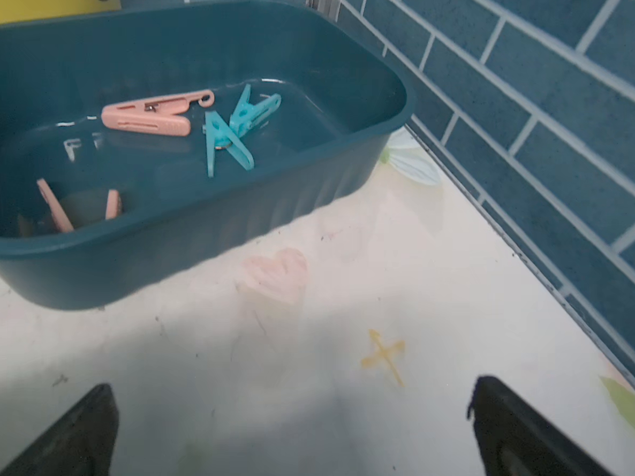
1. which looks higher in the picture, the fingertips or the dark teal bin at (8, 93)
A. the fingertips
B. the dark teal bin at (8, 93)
B
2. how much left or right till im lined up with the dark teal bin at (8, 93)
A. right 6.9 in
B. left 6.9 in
B
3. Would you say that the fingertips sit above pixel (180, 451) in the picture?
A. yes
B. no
A
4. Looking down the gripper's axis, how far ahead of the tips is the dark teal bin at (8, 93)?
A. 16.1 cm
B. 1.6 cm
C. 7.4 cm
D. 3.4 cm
A
